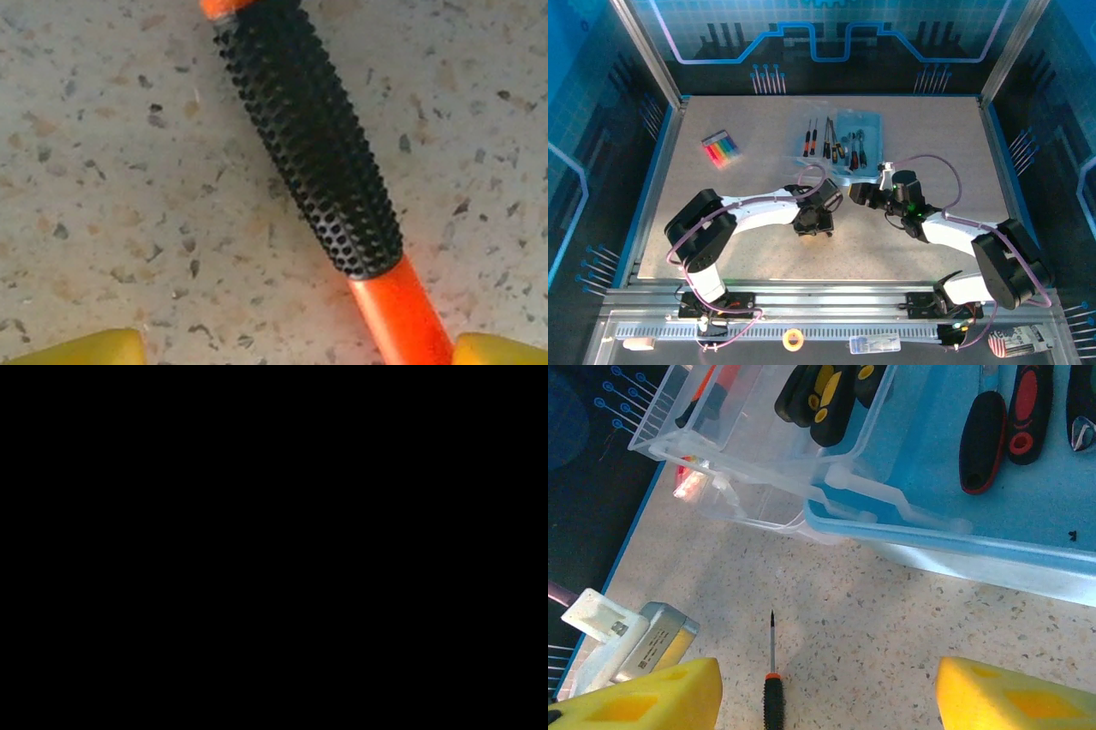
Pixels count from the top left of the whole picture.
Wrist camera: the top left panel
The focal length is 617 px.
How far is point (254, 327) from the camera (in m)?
0.101
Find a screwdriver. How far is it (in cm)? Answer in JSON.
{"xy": [305, 143], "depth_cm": 8.1}
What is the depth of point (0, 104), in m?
0.085
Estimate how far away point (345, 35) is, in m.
0.089
